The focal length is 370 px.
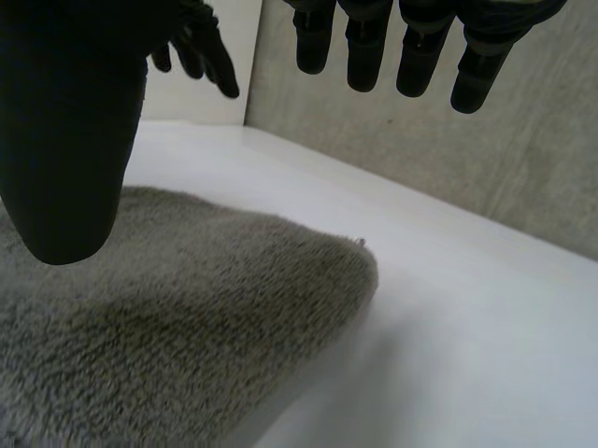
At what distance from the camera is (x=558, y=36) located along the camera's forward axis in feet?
1.56

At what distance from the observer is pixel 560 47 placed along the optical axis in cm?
47.7

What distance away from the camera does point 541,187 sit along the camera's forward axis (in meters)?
0.52

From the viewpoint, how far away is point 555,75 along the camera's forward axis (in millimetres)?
485

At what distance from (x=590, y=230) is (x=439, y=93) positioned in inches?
11.44

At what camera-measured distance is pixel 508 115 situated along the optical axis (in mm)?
530

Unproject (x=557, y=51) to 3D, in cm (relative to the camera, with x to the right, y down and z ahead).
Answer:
(34.4, -22.3, 48.0)

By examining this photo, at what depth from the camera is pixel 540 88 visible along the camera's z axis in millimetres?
499

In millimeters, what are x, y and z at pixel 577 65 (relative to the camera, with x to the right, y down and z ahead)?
(363, -200, 469)

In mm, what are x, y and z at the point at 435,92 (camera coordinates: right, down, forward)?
(226, -207, 591)

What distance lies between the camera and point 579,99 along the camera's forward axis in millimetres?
474

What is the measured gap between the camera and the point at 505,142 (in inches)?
21.25

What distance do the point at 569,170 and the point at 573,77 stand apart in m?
0.12

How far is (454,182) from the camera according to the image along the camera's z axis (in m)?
0.60
